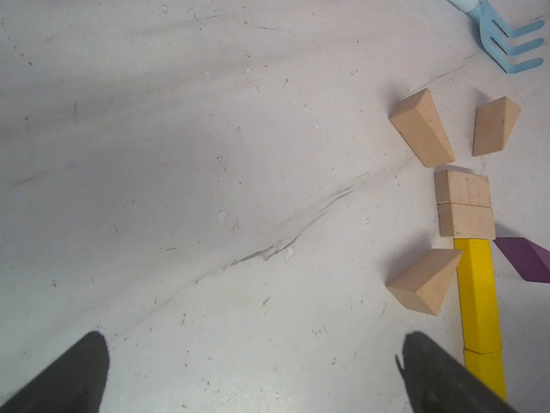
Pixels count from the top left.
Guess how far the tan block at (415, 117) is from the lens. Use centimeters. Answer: 26 centimeters
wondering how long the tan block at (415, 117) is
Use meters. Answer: 0.07 meters
